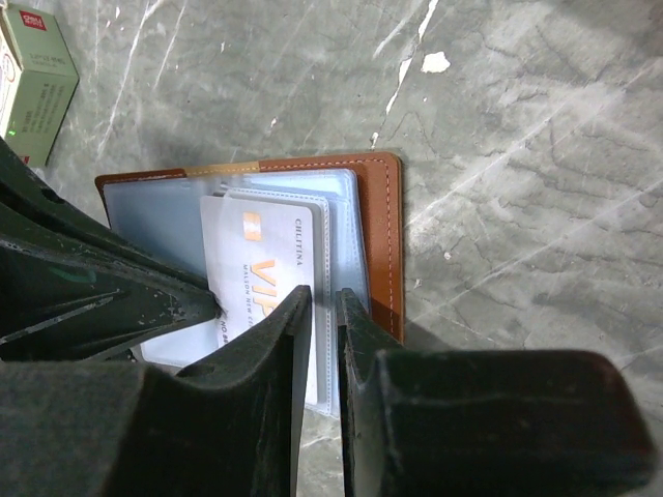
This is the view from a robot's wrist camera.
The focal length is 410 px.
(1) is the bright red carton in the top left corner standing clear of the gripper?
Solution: The carton in the top left corner is mostly green, not bright red, and the gripper isn't holding it.
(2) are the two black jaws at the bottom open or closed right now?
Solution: They're nearly closed, with just a narrow gap between the tips.
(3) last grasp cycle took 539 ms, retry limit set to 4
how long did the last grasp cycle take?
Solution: The last grasp cycle took 539 ms.
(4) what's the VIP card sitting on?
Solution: The VIP card is on the open brown-edged holder with the clear plastic sleeves.
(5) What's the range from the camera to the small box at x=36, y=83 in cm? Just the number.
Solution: 26.4
